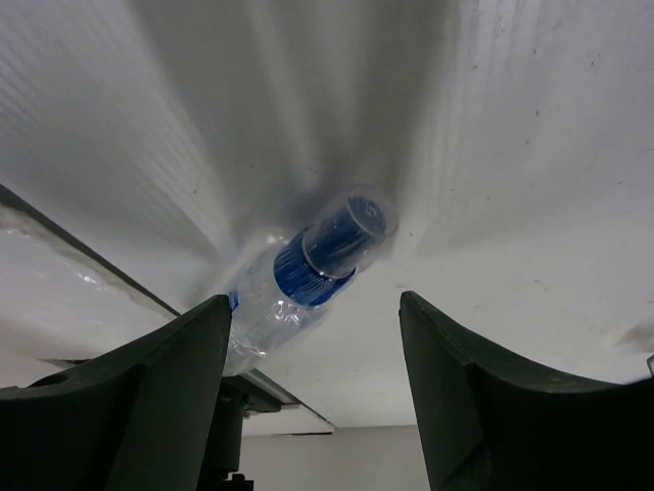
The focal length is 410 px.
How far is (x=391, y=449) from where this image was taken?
562 mm

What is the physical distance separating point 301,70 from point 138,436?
0.082m

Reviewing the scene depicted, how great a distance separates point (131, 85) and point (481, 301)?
0.173m

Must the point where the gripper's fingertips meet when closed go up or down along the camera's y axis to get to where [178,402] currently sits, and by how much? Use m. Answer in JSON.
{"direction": "down", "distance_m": 0.018}

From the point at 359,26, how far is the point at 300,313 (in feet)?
0.291

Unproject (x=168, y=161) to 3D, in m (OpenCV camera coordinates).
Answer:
(-0.045, -0.024, 0.112)

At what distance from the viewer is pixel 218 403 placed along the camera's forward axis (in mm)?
315

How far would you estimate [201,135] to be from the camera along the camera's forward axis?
0.342ft

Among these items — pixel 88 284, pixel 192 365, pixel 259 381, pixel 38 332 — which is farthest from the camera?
pixel 259 381

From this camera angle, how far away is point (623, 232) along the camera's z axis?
14.5 centimetres

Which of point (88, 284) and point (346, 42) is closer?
point (346, 42)

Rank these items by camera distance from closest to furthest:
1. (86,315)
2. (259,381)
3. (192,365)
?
(192,365) → (86,315) → (259,381)

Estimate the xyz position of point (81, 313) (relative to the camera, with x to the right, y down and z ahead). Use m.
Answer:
(-0.123, 0.032, 0.198)

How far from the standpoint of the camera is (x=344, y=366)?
302 mm

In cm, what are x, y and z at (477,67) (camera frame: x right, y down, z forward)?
(3.2, -4.0, 8.7)

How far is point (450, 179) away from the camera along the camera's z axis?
0.119 metres

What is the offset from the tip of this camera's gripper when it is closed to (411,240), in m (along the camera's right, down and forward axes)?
(0.036, -0.022, 0.000)

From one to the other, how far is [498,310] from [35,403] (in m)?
0.202

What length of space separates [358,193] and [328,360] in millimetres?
191

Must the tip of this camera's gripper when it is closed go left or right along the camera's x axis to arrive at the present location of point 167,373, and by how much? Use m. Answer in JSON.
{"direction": "left", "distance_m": 0.031}

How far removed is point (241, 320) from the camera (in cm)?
14.7

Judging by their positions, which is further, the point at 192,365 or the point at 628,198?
the point at 628,198

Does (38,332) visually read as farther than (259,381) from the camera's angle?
No

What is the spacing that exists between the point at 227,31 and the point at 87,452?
3.11 inches

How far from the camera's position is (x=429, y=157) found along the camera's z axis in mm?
111

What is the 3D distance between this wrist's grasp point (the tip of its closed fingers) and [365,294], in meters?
0.047

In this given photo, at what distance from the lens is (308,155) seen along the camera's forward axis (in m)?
0.111
